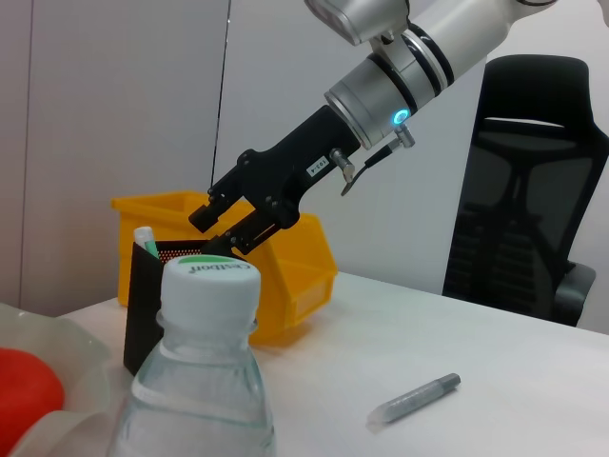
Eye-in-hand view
The bottle cap @ (210, 292) width (mm)?
=> ~31 millimetres.
